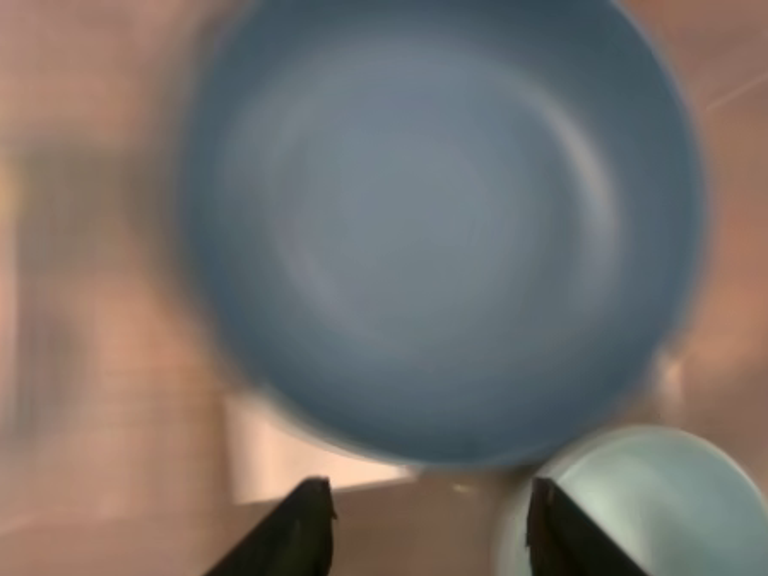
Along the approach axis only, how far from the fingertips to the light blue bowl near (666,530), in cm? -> 11.0
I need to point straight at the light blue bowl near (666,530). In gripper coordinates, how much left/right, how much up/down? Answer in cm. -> right by 10.6, down by 12.9
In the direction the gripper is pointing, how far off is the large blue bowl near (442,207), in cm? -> 17.3
